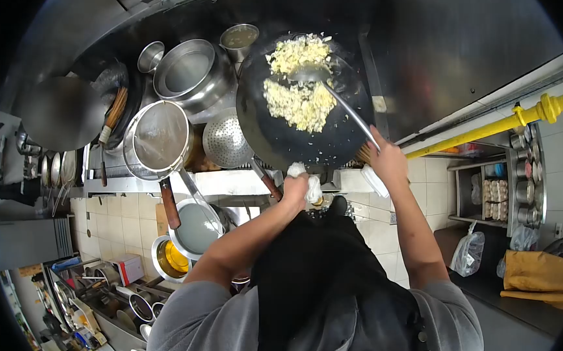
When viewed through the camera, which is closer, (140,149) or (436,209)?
(140,149)

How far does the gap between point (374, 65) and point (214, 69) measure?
701 millimetres

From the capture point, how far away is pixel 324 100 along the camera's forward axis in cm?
67.3

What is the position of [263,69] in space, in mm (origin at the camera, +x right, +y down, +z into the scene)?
(-66, -373, 628)

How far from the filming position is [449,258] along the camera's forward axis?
99.6 cm

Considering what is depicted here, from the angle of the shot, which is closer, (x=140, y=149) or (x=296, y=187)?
(x=296, y=187)

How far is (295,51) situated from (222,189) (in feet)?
1.81

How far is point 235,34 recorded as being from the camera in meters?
0.73

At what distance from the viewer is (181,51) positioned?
719mm

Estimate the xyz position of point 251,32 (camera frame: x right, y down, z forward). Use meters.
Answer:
(-0.143, -0.646, 0.727)

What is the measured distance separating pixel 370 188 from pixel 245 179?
464mm

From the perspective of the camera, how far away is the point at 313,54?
0.56 meters

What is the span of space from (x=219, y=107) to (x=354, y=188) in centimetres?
68.3

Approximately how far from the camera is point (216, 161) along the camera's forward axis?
76.6 centimetres

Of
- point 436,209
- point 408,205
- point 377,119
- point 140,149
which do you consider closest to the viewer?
point 408,205

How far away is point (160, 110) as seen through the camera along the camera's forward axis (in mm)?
586

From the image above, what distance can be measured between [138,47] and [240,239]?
42.85 inches

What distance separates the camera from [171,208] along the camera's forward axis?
536 mm

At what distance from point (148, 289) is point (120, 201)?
1.22 metres

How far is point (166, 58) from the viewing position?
69.9 cm

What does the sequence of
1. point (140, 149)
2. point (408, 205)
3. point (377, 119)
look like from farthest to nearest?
1. point (377, 119)
2. point (140, 149)
3. point (408, 205)

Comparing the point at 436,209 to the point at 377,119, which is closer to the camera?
the point at 377,119

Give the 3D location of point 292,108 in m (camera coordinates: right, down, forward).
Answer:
(0.035, -0.235, 0.678)
